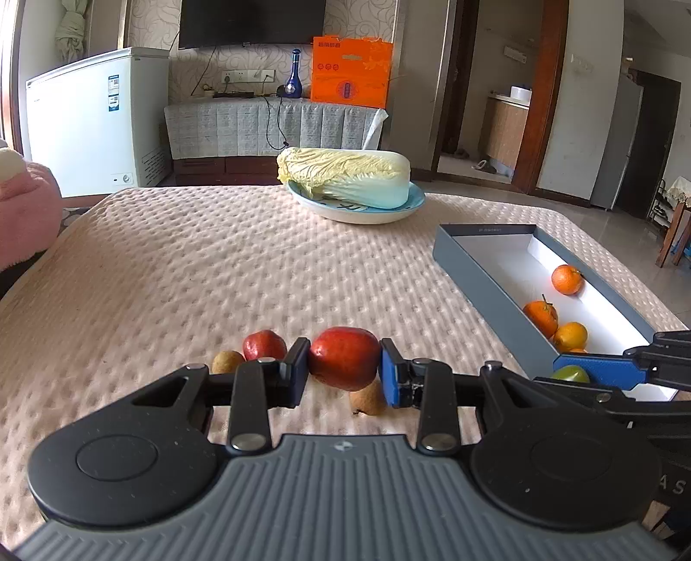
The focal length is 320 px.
width of the red fruit seen at (344, 357): 0.031 m
